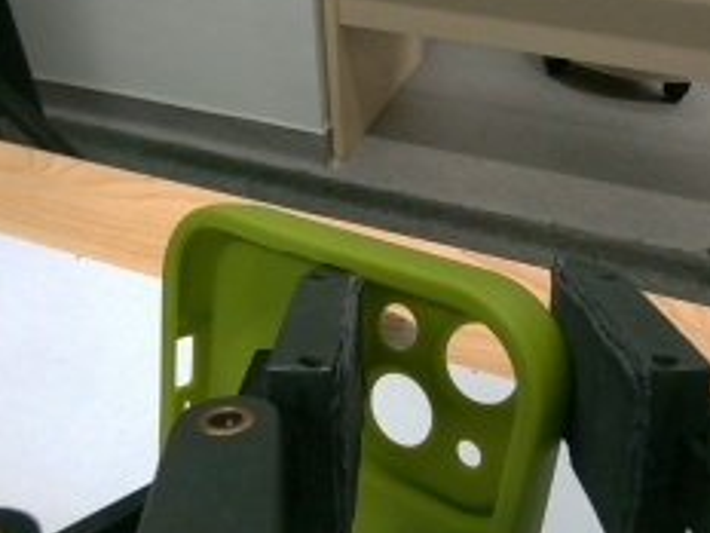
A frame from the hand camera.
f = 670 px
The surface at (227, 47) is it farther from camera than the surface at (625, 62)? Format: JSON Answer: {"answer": true}
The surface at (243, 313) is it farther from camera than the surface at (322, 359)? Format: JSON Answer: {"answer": true}
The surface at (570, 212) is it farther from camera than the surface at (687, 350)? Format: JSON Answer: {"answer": true}
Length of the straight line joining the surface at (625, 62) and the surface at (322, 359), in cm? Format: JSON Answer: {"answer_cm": 126.5}
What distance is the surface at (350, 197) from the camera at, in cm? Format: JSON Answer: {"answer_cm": 147.6}
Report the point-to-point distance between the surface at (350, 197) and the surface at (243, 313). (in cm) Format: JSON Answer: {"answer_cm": 133.8}
